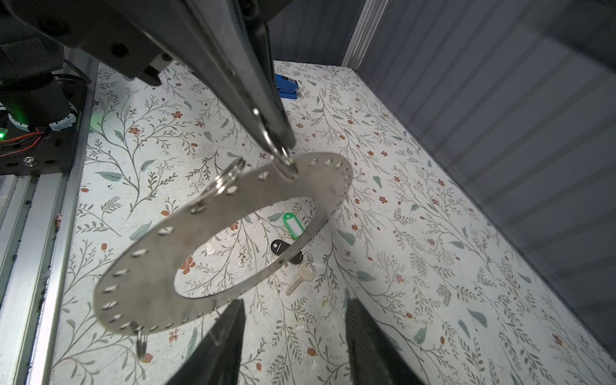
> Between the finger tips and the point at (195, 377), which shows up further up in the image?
the finger tips
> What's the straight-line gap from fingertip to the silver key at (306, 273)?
21.3 cm
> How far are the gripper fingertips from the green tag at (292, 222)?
24.4 cm
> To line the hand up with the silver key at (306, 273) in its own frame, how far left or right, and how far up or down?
1.6 cm right; 14.6 cm down
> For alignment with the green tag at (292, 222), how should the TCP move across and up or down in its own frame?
0.4 cm left; 11.0 cm down
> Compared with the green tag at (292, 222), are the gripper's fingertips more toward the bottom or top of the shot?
bottom
